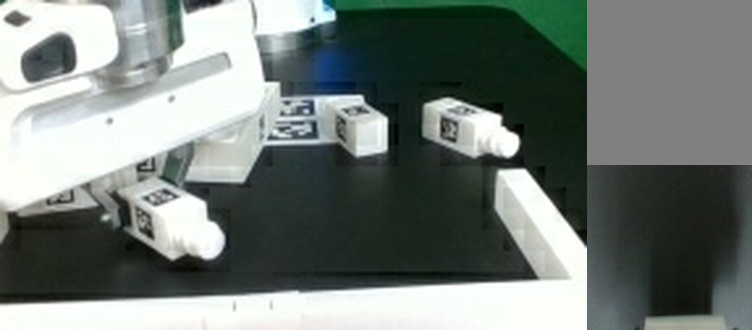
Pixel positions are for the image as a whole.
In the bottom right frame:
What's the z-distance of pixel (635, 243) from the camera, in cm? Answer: 10.9 cm
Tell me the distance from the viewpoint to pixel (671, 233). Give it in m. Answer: 0.109 m
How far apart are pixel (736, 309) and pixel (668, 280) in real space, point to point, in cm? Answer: 3.6 cm
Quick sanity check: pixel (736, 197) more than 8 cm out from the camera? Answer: Yes
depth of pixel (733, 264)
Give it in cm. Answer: 11.3 cm
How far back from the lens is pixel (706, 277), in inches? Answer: 4.5 in
